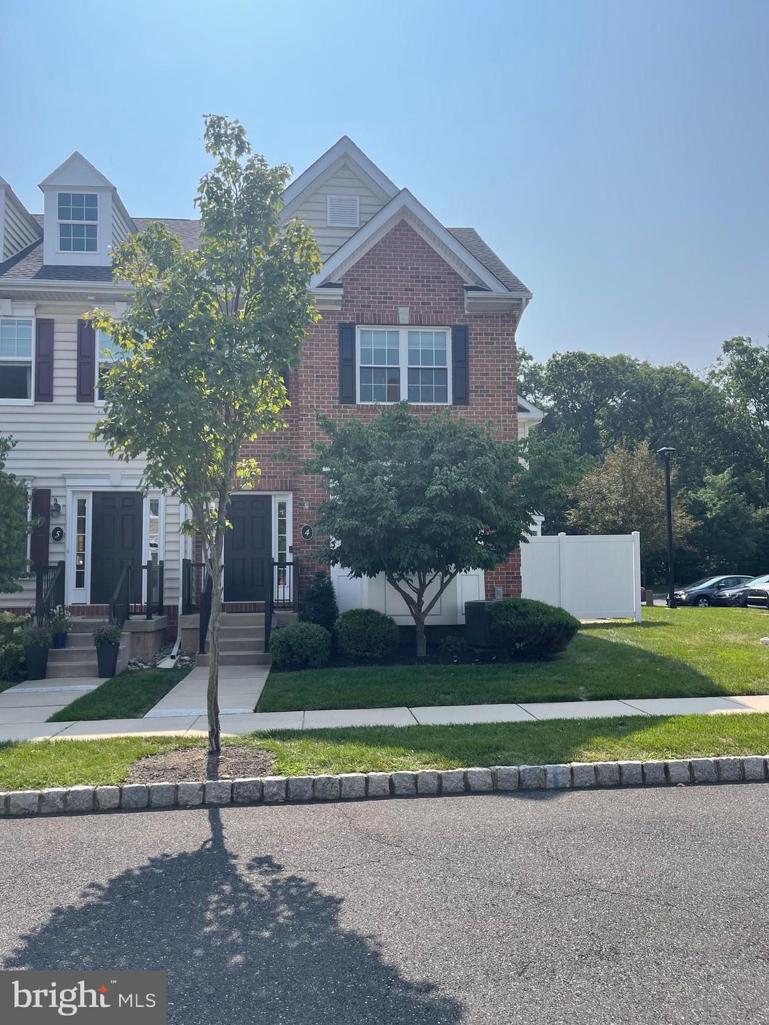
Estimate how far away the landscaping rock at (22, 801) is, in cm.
622.3
